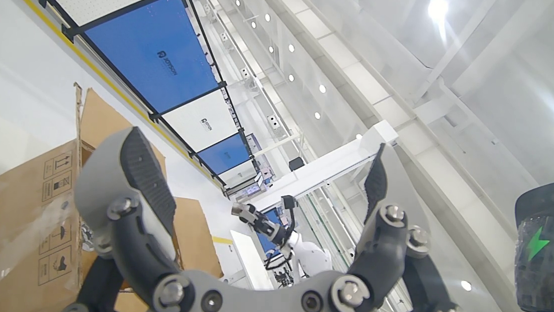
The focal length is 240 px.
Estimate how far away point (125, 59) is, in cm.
256.7
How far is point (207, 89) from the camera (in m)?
3.45
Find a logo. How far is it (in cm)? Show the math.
Pixel: (160, 54)
Endpoints: (159, 51), (174, 75)
Size in pixels = √((174 - 159)² + (75 - 51)²) = 28 px
Physical size ≈ 33.7 cm
Depth = focal length × physical size / size in pixels = 240 × 33.7 / 28 = 288.9 cm
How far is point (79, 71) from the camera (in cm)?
201.8
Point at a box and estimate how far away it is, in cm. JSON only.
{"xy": [38, 257], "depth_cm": 28.0}
